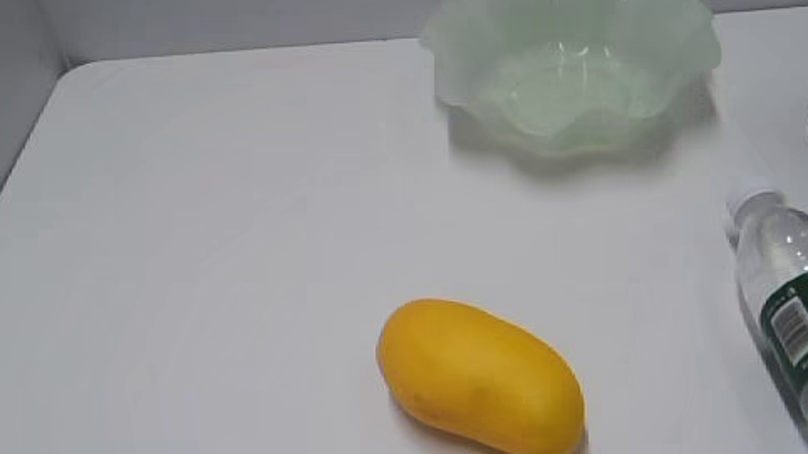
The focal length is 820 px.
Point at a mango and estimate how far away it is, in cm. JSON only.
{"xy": [481, 377], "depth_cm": 39.1}
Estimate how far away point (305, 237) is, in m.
0.529
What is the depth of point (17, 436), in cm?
42.9
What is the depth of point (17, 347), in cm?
47.0
